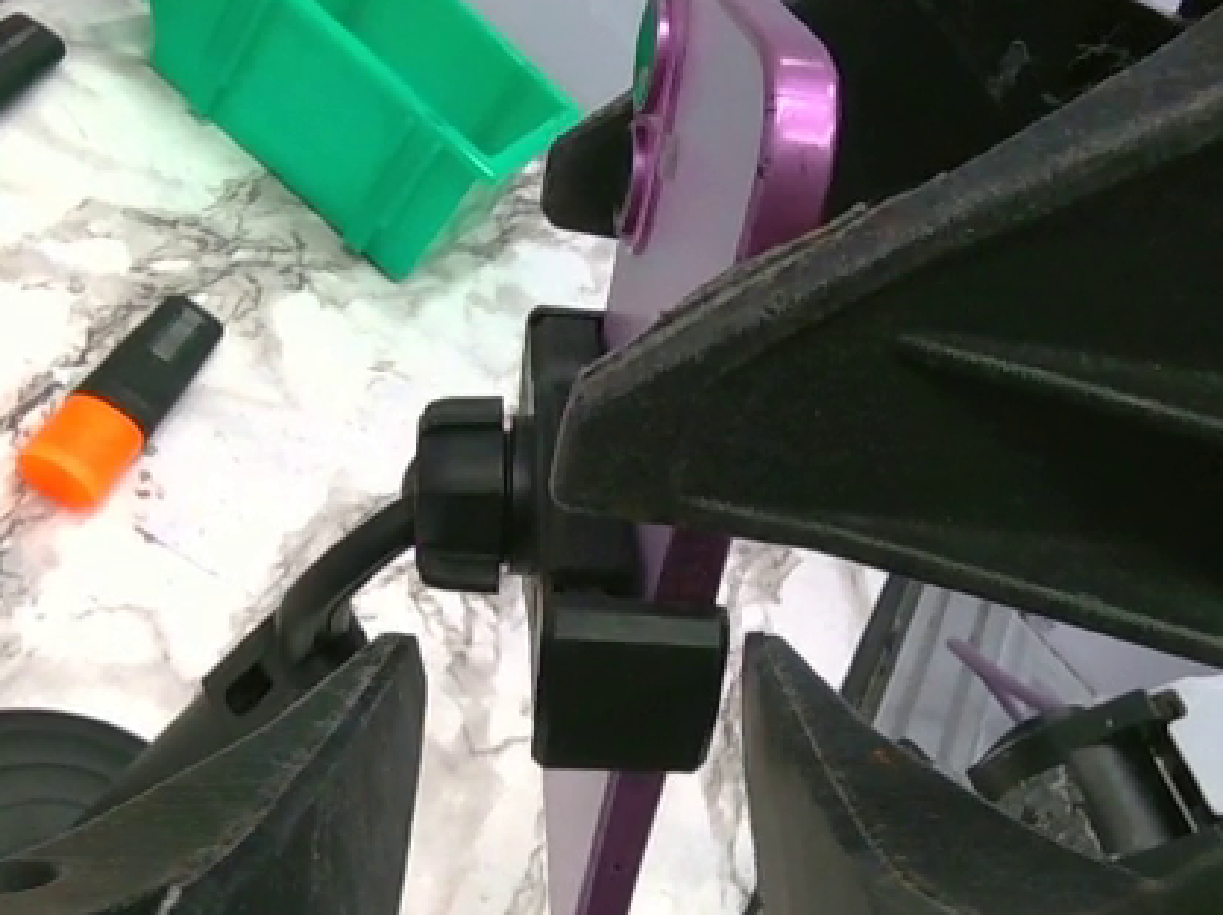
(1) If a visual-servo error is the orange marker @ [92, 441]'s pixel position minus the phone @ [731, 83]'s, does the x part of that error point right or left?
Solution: left
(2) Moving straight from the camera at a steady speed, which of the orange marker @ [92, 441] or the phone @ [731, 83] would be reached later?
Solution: the orange marker
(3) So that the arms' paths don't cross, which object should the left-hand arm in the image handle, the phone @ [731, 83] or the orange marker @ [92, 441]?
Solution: the orange marker
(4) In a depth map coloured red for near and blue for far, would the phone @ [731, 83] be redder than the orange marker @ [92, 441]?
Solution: yes
